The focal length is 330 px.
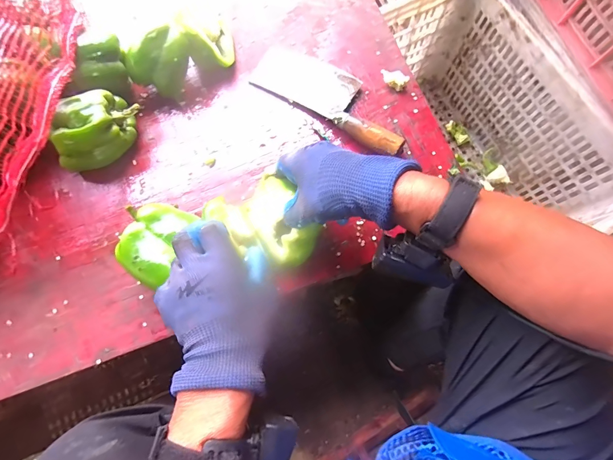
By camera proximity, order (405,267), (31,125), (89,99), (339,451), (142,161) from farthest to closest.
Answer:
1. (339,451)
2. (142,161)
3. (89,99)
4. (31,125)
5. (405,267)

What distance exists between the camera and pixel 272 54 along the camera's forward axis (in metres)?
0.505

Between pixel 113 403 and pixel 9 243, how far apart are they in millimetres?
457

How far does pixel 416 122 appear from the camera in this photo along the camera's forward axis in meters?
0.473

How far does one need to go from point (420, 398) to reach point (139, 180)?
26.49 inches

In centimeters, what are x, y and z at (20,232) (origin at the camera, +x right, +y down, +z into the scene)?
(-37.7, 0.3, 43.6)

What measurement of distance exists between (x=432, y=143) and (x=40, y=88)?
49.0 cm

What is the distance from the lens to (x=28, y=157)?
1.207ft

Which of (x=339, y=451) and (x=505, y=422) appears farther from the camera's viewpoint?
(x=339, y=451)

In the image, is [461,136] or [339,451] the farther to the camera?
[461,136]

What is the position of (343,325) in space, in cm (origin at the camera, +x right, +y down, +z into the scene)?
(8.4, 21.5, 74.4)

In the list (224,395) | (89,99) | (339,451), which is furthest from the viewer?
(339,451)

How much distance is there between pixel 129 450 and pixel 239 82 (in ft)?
1.518

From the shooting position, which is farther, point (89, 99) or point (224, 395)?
point (89, 99)

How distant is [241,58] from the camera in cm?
50.1

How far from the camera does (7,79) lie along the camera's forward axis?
1.159ft

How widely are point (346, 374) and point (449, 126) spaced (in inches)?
25.09

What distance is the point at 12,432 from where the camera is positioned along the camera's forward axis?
2.170ft

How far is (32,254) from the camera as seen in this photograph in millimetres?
432

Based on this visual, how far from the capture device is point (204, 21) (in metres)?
0.513

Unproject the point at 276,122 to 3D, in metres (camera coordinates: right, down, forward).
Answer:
(-0.043, -0.155, 0.476)

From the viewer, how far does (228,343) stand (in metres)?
0.263

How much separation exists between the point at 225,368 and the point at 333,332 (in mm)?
523
